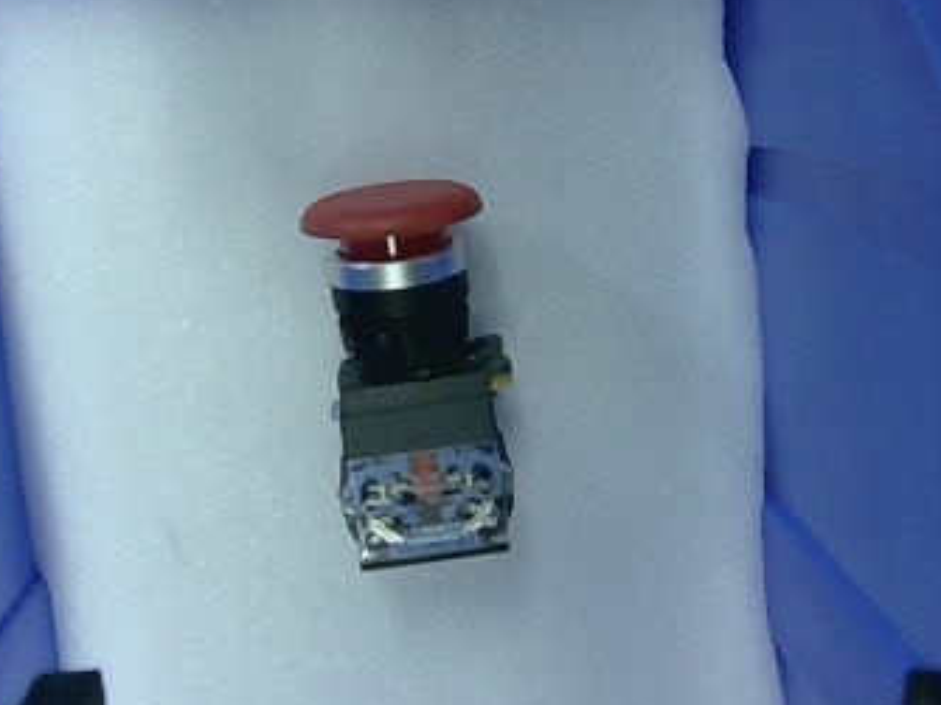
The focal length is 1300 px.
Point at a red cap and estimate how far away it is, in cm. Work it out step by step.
Location: (386, 223)
Edge pixels: (304, 230), (478, 211)
Size in the image = sqrt((478 - 304)^2 + (230 - 211)^2) = 175 px
True size: about 3.6 cm
Depth = focal length * true size / size in the image = 1300 * 3.6 / 175 = 26.7 cm
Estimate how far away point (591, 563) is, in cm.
30.7
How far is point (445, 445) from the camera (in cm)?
27.2
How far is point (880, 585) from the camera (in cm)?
23.8
